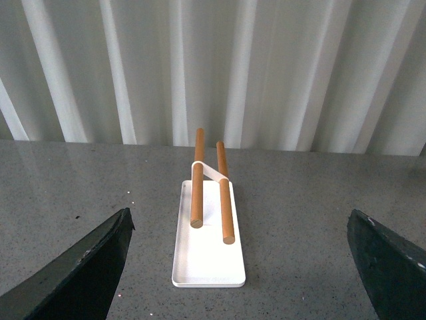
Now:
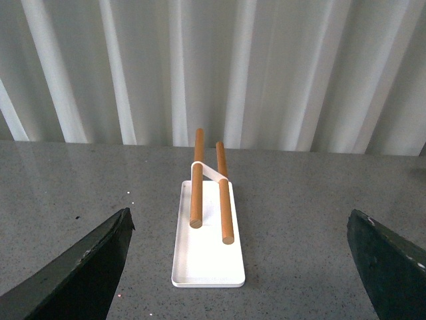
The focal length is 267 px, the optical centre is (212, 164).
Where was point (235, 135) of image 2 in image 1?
[235, 135]
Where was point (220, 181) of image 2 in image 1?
[221, 181]
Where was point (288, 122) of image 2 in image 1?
[288, 122]
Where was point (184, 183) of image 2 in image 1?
[184, 182]
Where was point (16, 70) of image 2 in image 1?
[16, 69]
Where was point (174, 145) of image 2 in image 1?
[175, 144]
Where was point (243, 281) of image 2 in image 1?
[243, 281]
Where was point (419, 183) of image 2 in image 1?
[419, 183]
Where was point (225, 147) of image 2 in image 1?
[226, 146]
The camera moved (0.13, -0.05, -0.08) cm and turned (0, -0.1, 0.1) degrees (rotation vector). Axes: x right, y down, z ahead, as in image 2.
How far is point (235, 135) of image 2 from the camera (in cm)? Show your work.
In image 1: (235, 135)
Lens distortion: small
With the camera's turn undone = (235, 135) rotated by (0, 0.1, -0.1) degrees = (235, 135)
Parallax in x = 235 - 235 = 0 px, too small to triangulate
Depth ≈ 72.1 cm
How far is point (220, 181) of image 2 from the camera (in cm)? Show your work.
In image 1: (221, 181)
Lens distortion: small
With the camera's turn undone = (221, 181) rotated by (0, 0.1, -0.1) degrees = (221, 181)
Parallax in x = 221 - 220 = 1 px, too small to triangulate
Depth ≈ 40.9 cm
